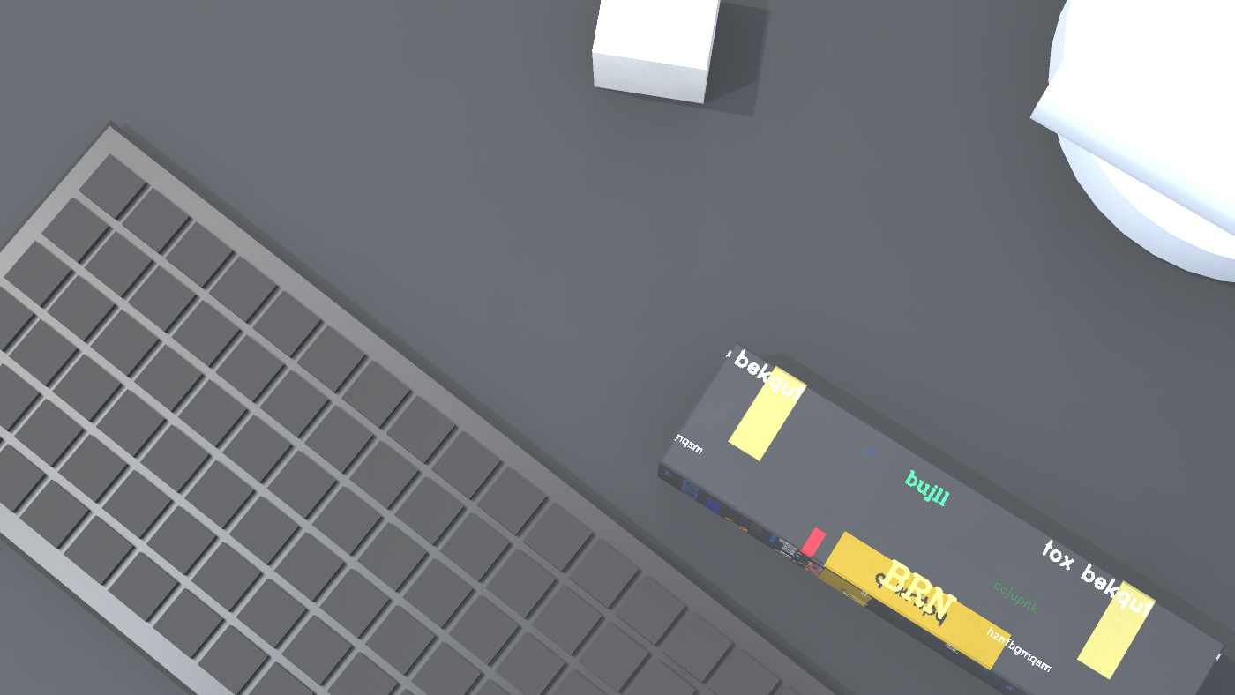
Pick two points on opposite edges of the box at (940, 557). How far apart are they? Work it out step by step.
Actual span ≈ 5.0 cm
Edges: (897, 627), (980, 493)
Apparent span = √((980 − 897)² + (627 − 493)²) = 158 px
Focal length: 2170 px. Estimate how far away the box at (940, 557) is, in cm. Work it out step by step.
Depth = focal length × actual span / apparent span = 2170 × 5.0 / 158 = 68.7 cm
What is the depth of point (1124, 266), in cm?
73.3
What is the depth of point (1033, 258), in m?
0.73
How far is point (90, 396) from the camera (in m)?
0.71
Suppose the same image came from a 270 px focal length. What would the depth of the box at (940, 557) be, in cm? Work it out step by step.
Depth = focal length × actual span / apparent span = 270 × 5.0 / 158 = 8.5 cm
